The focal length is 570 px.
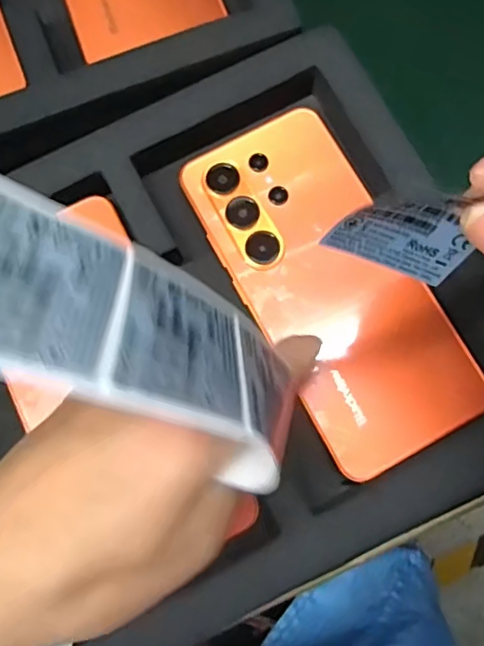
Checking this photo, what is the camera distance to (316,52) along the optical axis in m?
0.272

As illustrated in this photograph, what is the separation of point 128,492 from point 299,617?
13.24 inches

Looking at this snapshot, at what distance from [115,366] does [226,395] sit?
0.029 m

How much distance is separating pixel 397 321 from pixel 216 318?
0.424 feet

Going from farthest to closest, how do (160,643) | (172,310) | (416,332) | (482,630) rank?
(482,630), (416,332), (160,643), (172,310)

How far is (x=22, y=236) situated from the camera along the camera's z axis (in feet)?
0.435

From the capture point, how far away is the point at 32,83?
277 mm

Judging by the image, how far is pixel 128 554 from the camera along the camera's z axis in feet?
0.509

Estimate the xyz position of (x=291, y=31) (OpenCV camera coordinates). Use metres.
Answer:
(0.024, -0.144, 0.276)

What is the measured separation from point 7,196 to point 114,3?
216 mm

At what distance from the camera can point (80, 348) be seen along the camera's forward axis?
128 mm

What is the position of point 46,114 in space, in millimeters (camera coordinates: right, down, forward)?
(-93, -100, 272)

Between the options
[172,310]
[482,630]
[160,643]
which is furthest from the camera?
[482,630]

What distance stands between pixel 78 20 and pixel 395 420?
255 mm

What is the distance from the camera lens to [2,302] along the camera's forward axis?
0.124 m

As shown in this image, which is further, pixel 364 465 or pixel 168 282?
pixel 364 465

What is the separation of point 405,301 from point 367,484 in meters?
0.084

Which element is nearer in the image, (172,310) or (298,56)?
(172,310)

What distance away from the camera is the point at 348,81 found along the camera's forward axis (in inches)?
10.76

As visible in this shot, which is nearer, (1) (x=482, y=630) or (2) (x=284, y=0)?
(2) (x=284, y=0)

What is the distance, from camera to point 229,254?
27.0cm

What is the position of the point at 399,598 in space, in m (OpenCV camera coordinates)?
(0.130, 0.228, 0.475)

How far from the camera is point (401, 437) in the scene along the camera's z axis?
252mm
